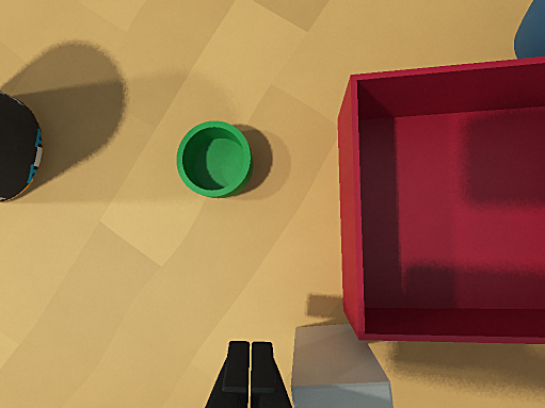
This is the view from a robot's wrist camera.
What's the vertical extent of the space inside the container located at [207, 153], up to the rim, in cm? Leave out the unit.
1.6
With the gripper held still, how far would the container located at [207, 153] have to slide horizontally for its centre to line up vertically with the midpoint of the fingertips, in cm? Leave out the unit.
8.6
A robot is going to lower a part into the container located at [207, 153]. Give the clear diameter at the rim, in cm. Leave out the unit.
3.2
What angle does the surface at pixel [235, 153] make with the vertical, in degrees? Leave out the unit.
90
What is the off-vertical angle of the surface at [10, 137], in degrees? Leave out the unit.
0
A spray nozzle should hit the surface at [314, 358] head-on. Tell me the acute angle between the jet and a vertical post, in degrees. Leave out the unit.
90
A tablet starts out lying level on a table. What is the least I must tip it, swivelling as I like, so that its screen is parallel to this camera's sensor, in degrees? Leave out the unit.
7
